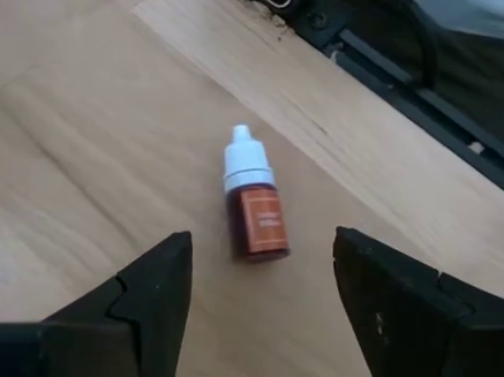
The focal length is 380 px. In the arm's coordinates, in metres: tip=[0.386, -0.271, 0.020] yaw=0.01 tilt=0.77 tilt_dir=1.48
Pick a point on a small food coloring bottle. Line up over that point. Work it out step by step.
Small food coloring bottle: at (255, 206)
Where the gripper would land: (256, 243)
Gap right in the image ≈ 0.000 m
Gap up in the image ≈ 0.012 m
Image right, in the arm's axes = (cos(yaw), sin(yaw)) = (cos(0.01), sin(0.01)) = (1.000, 0.010)
Image up, in the arm's axes = (-sin(yaw), cos(yaw)) = (-0.010, 1.000)
Move = gap right · image right + gap up · image up = 0.000 · (1.000, 0.010) + 0.012 · (-0.010, 1.000) = (0.000, 0.012) m
Goal = tip + move = (0.386, -0.271) + (0.000, 0.012) = (0.386, -0.259) m
Length of the move = √(0.000² + 0.012²) = 0.012 m
Lined up to begin with (within 0.02 m)? 0.012 < 0.02, so yes
